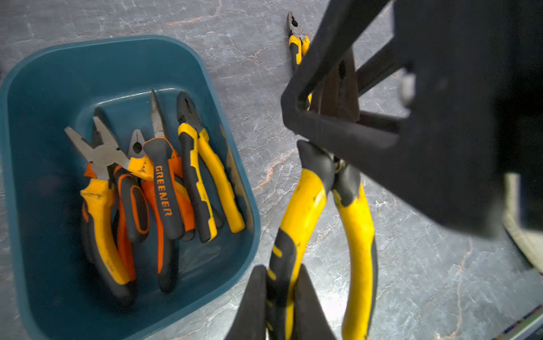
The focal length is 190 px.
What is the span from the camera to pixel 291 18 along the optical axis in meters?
0.33

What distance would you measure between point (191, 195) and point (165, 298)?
9.4 centimetres

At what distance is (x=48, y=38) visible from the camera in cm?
24.2

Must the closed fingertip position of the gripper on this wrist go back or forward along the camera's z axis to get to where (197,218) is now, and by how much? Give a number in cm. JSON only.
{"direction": "forward", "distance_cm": 8.4}

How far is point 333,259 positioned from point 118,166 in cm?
25.6

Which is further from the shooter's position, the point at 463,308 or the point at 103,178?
the point at 463,308

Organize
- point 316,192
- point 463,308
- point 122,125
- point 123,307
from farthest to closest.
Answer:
point 463,308 → point 122,125 → point 123,307 → point 316,192

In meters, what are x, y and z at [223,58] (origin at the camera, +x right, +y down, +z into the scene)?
(-0.077, -0.155, 0.290)

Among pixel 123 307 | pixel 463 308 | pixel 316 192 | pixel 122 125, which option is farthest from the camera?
pixel 463 308

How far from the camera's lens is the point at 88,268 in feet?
0.56

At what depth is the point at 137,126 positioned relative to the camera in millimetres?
230

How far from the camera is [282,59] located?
0.31 m

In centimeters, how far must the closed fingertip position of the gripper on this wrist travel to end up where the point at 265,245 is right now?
13.7

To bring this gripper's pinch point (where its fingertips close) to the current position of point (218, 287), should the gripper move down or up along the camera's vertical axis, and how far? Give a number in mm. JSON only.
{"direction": "down", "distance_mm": 37}

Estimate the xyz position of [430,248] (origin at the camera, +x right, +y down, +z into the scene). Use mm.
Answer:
(225, 109, 273)

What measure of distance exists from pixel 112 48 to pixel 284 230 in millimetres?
248

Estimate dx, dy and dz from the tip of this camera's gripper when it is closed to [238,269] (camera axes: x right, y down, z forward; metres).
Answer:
(-0.029, 0.028, 0.062)

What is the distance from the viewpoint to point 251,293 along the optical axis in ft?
0.25

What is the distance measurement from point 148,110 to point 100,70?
0.05 m

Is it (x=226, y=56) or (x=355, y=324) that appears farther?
(x=226, y=56)

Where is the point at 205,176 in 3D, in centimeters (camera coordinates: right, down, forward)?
(-8.3, 1.0, 23.1)

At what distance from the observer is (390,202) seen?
28.0cm

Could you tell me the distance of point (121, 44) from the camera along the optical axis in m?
0.19

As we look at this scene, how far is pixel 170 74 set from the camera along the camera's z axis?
0.24 m

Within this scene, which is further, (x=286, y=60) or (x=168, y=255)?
(x=286, y=60)

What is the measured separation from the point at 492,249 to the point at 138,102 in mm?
551

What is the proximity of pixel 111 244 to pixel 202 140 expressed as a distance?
123 millimetres
